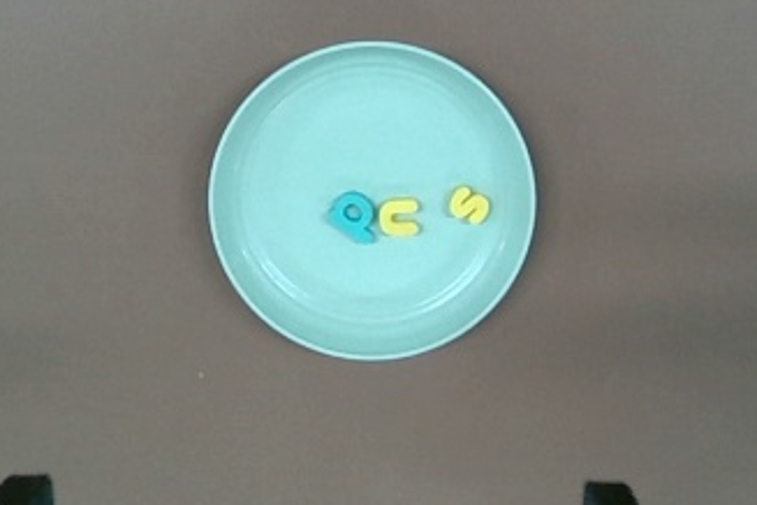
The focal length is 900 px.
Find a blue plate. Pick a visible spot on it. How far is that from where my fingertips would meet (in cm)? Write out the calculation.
Where the fingertips would meet: at (326, 501), depth ≈ 16.4 cm
Blue plate: at (383, 123), depth ≈ 55.4 cm
Forward = object depth - fingertip depth = 55.4 - 16.4 = 39.0 cm
Right of the fingertips ≈ 0.9 cm
Down from the fingertips ≈ -9.1 cm
Distance = sqrt(forward^2 + right^2 + down^2) = sqrt(39.0^2 + 0.9^2 + (-9.1)^2) = 40.1 cm
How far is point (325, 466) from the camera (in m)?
0.605
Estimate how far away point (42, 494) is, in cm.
14.5
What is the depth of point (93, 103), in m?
0.559
